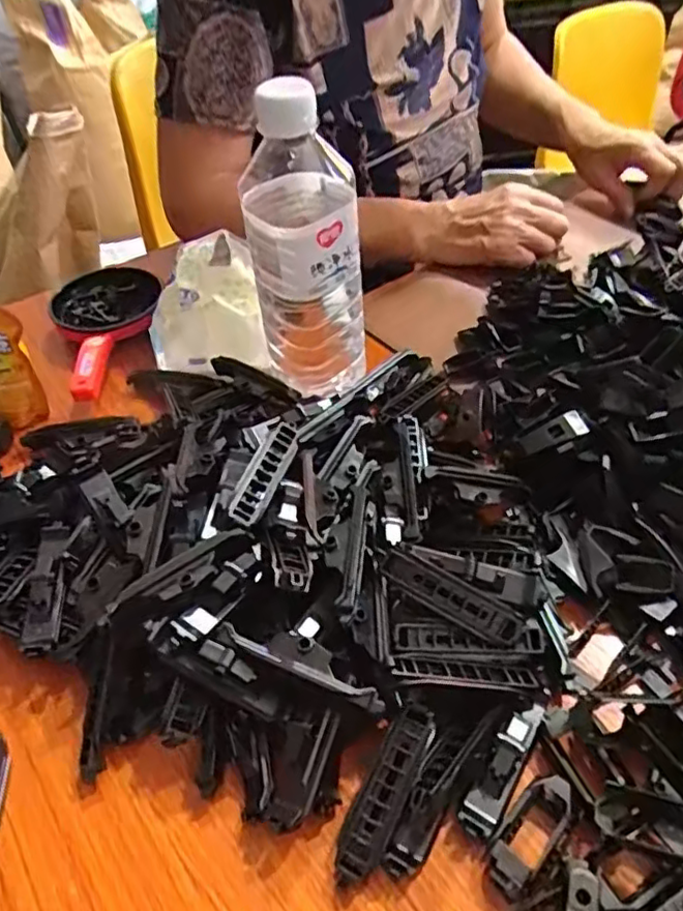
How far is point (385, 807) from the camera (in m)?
0.28
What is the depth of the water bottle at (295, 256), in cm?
40.5
